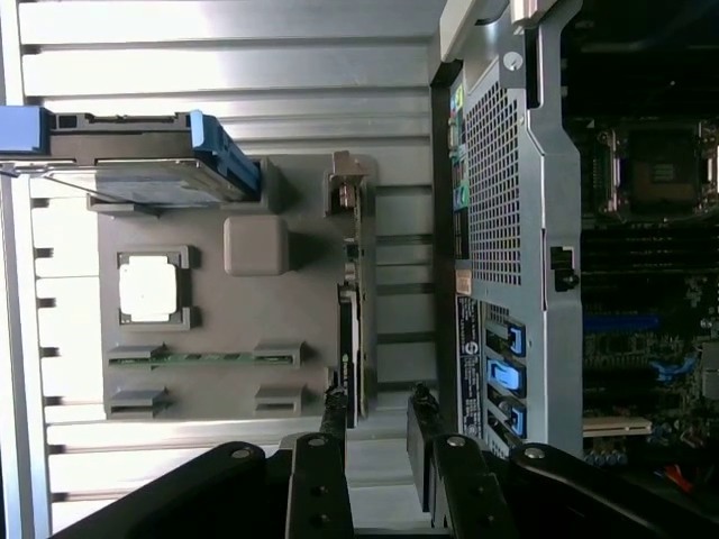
- Any idea how far the spot at column 411, row 71 is from the spot at column 648, row 164?
A. 299 mm
B. 89 mm
C. 199 mm
D. 133 mm
- C.
- Find the depth of the spot at column 411, row 71.
A. 354 mm
B. 172 mm
C. 507 mm
D. 247 mm
- A.
- camera-to-spot at column 21, row 288 minus camera-to-spot at column 558, row 370?
A. 249 mm
B. 157 mm
- B.
